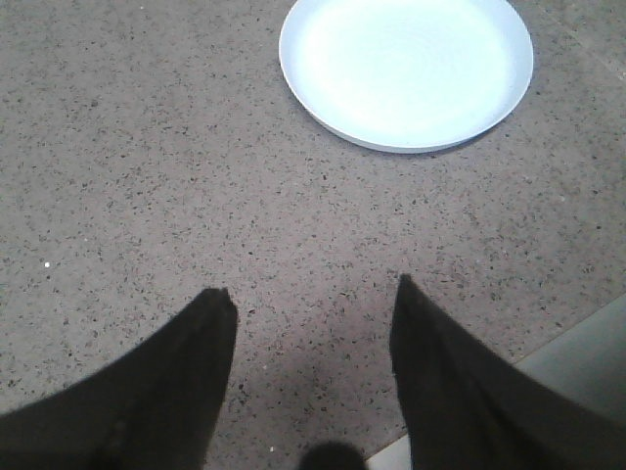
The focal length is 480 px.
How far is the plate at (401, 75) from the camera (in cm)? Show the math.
Physical span ≈ 17.4 cm
Edges: (285, 76), (530, 76)
Apparent span = 530 - 285 = 245 px
Depth = focal length * physical span / apparent span = 480 * 17.4 / 245 = 34.1 cm
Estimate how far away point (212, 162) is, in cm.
33.4
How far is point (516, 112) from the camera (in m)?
0.348
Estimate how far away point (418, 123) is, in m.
0.341
